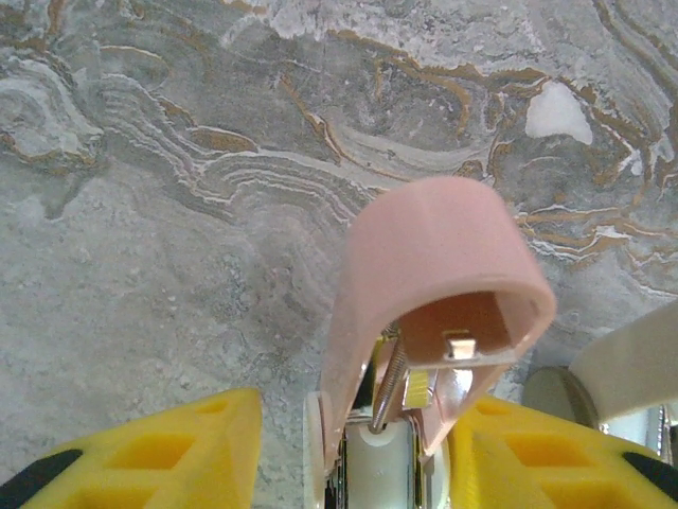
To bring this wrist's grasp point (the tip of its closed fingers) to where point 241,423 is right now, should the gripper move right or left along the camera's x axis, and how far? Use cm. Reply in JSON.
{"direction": "left", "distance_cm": 2.1}

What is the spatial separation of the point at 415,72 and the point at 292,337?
78 millimetres

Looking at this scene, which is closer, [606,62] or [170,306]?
[170,306]

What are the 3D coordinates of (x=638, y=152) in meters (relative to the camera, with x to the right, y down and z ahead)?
(0.088, -0.031, 0.123)

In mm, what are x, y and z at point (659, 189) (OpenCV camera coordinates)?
(94, -20, 123)

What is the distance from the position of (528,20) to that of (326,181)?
0.077 m

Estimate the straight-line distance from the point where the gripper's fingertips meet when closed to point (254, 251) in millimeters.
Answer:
44

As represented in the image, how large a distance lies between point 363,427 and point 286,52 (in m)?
0.092

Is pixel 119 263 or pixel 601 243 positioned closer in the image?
pixel 119 263

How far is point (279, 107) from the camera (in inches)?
4.16

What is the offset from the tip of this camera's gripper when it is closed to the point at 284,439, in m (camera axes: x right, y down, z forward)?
(-0.016, 0.010, 0.008)

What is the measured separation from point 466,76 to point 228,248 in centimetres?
8.0

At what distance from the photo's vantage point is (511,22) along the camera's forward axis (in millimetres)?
119

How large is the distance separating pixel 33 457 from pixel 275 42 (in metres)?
0.113

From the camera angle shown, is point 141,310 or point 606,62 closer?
point 141,310

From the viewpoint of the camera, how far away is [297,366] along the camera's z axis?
4.02 inches

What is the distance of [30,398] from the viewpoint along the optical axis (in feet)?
0.302

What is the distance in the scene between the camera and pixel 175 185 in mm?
100

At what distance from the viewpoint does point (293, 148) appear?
0.106 meters

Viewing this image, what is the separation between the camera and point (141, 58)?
0.101 m

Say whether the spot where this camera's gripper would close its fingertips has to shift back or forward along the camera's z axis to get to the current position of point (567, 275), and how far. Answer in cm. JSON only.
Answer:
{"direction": "forward", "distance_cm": 2.3}

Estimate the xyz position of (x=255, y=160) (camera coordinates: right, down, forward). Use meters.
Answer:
(-0.022, -0.024, 0.104)

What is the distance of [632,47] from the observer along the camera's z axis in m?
0.125

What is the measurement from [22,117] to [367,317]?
99 mm

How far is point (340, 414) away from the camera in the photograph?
0.069 m
